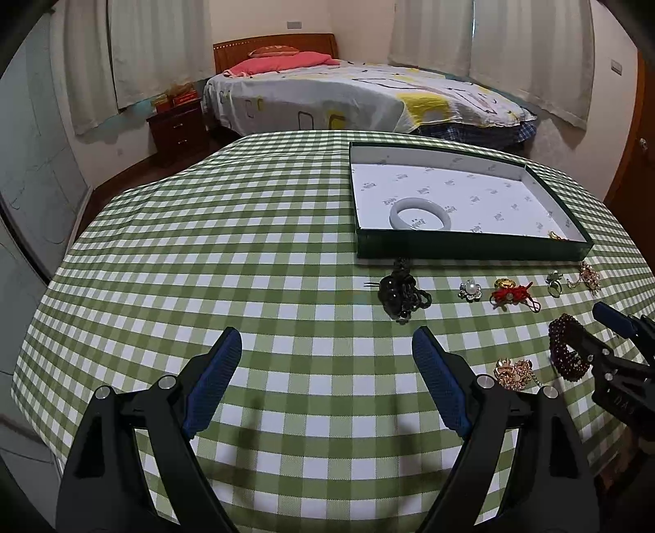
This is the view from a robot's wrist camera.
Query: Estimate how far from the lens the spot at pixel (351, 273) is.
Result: Roughly 219 millimeters.
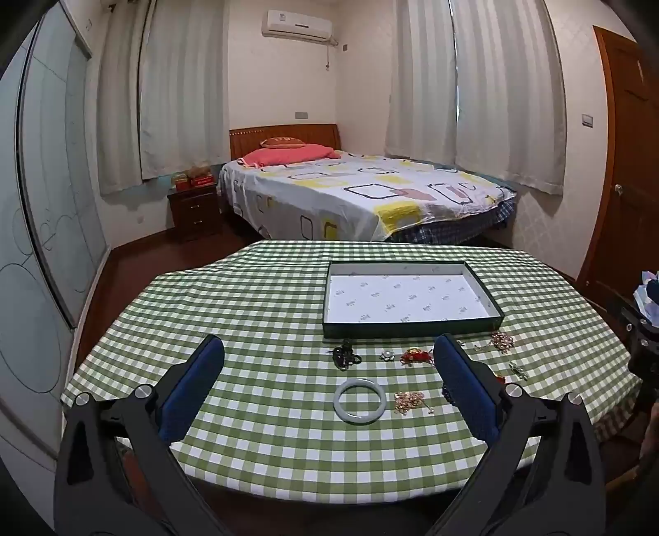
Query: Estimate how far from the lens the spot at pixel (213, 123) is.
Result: Roughly 1976 millimeters.
